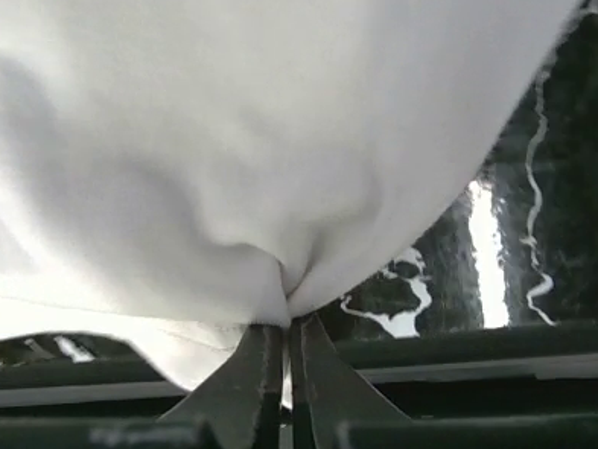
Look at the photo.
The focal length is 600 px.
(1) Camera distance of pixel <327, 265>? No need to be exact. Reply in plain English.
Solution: 136 millimeters from the camera.
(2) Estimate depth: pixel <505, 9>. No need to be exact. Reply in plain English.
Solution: The depth is 101 millimeters.
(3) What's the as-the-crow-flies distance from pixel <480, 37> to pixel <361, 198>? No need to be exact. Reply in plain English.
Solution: Somewhere around 39 millimeters.
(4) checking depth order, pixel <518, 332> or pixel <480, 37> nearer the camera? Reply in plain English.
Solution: That's pixel <480, 37>.
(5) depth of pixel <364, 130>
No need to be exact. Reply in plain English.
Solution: 116 millimeters or so.
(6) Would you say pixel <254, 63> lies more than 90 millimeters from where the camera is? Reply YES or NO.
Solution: YES
